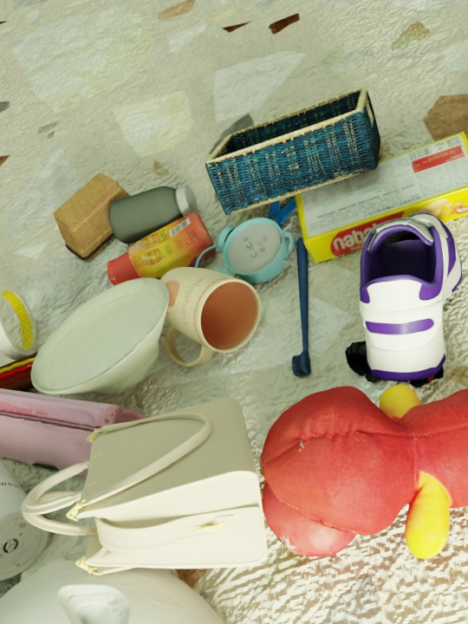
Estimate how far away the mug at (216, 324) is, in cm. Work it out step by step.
Edge pixels: (197, 268), (197, 367)
Actual size ≈ 11.0 cm
Size in pixels = 367 − 268 = 99 px
Focal length ≈ 800 px
Distance = focal length × actual size / size in pixels = 800 × 11.0 / 99 = 88.9 cm
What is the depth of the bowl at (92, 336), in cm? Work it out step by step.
Edge pixels: (36, 389), (166, 286)
Actual size ≈ 18.1 cm
Size in pixels = √((166 − 36)² + (389 − 286)²) = 166 px
Distance = focal length × actual size / size in pixels = 800 × 18.1 / 166 = 87.2 cm
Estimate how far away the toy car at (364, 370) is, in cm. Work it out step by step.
Edge pixels: (345, 353), (442, 376)
Actual size ≈ 9.5 cm
Size in pixels = √((442 − 345)² + (376 − 353)²) = 100 px
Distance = focal length × actual size / size in pixels = 800 × 9.5 / 100 = 76.0 cm
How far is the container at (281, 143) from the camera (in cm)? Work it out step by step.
Edge pixels: (212, 183), (378, 125)
Actual size ≈ 20.8 cm
Size in pixels = √((378 − 212)² + (183 − 125)²) = 176 px
Distance = focal length × actual size / size in pixels = 800 × 20.8 / 176 = 94.5 cm
